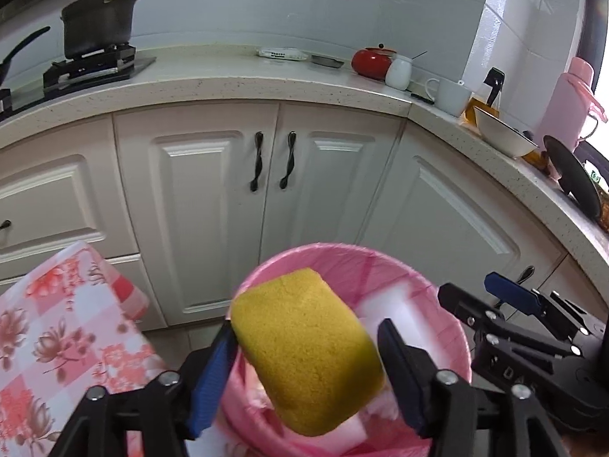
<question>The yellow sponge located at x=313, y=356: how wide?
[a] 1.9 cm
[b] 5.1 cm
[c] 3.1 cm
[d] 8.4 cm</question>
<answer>[b] 5.1 cm</answer>
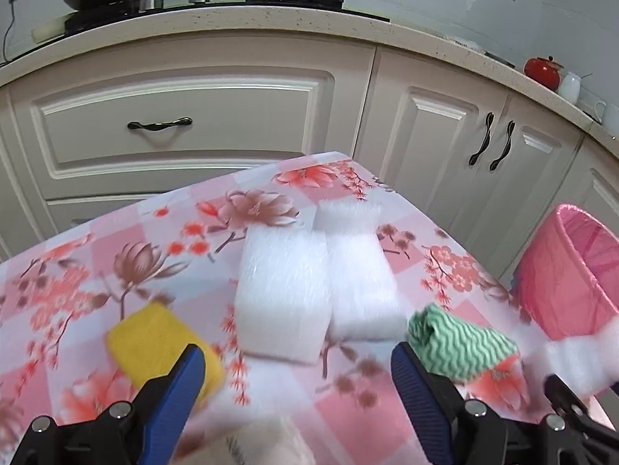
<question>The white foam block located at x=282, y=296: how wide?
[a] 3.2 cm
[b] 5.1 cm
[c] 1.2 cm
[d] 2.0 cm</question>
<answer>[b] 5.1 cm</answer>
